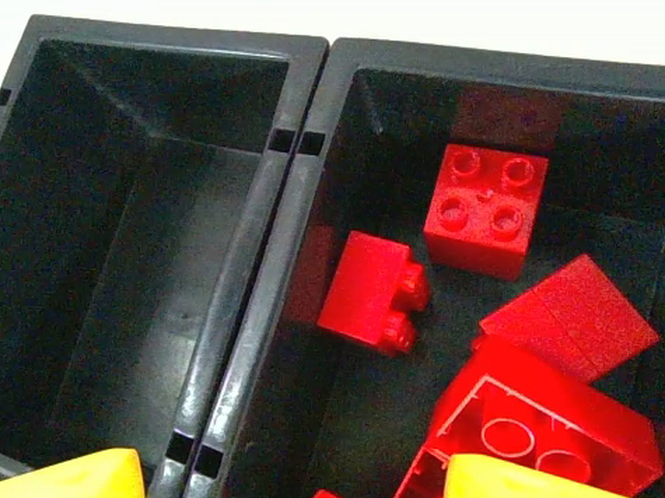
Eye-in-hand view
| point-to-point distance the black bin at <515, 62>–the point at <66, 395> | 22.2 centimetres |
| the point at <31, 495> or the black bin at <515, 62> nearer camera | The point at <31, 495> |
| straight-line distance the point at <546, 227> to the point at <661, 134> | 6.4 centimetres |
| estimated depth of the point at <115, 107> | 23.2 centimetres |
